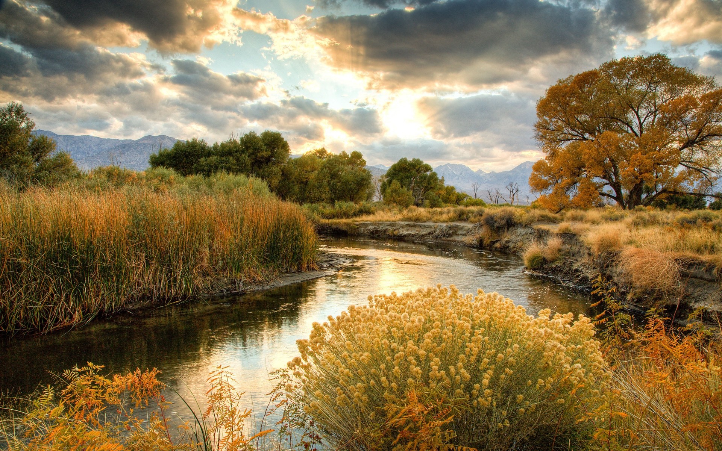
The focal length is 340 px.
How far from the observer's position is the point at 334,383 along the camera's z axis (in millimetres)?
2650

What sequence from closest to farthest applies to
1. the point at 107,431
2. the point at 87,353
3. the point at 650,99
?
the point at 107,431
the point at 87,353
the point at 650,99

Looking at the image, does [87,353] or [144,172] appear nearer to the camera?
[87,353]

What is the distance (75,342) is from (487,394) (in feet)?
19.3

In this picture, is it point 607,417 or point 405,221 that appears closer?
point 607,417

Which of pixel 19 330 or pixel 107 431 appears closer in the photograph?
pixel 107 431

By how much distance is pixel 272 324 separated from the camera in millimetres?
6355

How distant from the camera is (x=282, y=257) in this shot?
10812 mm

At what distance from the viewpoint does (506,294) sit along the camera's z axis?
8836mm

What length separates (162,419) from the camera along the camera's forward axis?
9.86ft

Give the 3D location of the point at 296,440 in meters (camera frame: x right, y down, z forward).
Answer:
(-0.54, 1.81, 2.91)

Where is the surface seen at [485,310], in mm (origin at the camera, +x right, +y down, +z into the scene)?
(1074, 736, 2977)

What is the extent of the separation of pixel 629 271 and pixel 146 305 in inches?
438

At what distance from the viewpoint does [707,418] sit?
6.97 feet

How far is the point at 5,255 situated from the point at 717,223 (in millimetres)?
18554

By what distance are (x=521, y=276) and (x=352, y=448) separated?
10529 millimetres

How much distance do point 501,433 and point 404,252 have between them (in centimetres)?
1541

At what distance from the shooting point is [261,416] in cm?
330

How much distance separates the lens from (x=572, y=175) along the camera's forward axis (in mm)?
23328

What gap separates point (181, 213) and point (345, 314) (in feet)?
20.9

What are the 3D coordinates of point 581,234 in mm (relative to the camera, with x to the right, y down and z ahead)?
(8232, 344, 12875)

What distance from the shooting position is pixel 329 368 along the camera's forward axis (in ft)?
8.95

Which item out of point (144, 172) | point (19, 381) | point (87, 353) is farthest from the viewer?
point (144, 172)
